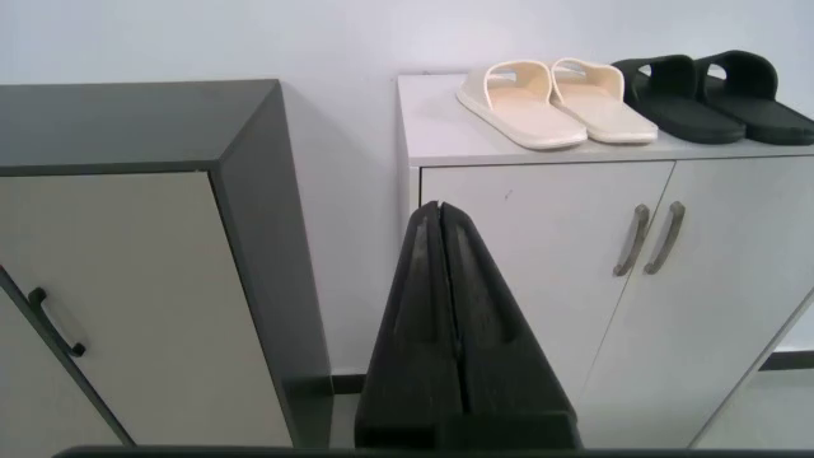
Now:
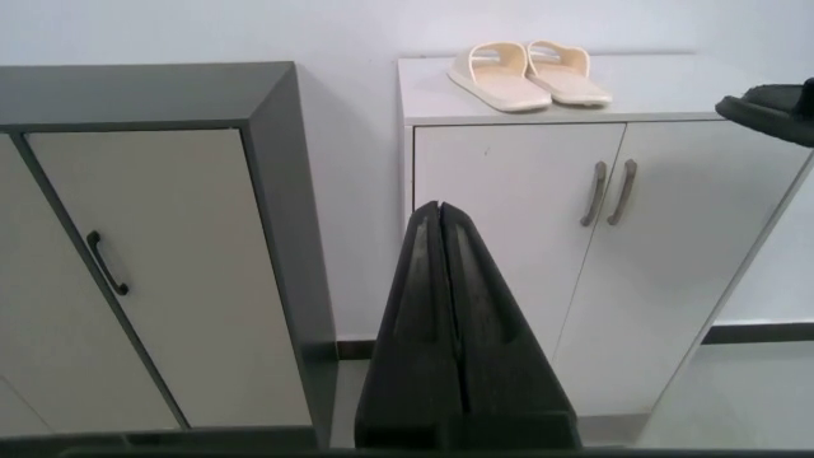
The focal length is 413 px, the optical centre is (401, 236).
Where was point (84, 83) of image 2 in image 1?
[29, 109]
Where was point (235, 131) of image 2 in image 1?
[203, 174]
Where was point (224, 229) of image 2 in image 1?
[194, 285]
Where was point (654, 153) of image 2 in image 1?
[705, 194]
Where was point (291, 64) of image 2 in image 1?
[276, 82]
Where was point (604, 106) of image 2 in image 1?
[649, 143]
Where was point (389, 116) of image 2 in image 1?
[389, 143]
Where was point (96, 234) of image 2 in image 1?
[40, 291]
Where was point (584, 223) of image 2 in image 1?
[618, 272]
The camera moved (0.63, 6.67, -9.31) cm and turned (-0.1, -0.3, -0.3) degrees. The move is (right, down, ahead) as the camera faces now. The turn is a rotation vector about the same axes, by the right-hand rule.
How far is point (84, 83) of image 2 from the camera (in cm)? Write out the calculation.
Match in image 1: (29, 109)
Lens distortion: small
Corrected for the turn = (29, 109) rotated by (0.1, 0.3, 0.3) degrees = (33, 107)
Shift in x = 33 - 84 = -51 px
Pixels from centre = 33 - 401 = -368 px
Depth = (focal length * move right - pixels from centre * move ahead) / shift = (413 * 0.63 - (-368) * (-9.31)) / (-51) = (260.19 - 3426.08) / (-51) = -3165.89 / (-51) = 62.1 cm
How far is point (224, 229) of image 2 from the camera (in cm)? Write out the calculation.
Match in image 1: (194, 285)
Lens distortion: small
Corrected for the turn = (194, 285) rotated by (0.1, 0.3, 0.3) degrees = (196, 283)
Shift in y = 283 - 229 = 54 px
Pixels from centre = 283 - 236 = 47 px
Depth = (focal length * move down - pixels from centre * move ahead) / shift = (413 * 6.67 - 47 * (-9.31)) / 54 = (2754.71 - (-437.57)) / 54 = 3192.28 / 54 = 59.1 cm
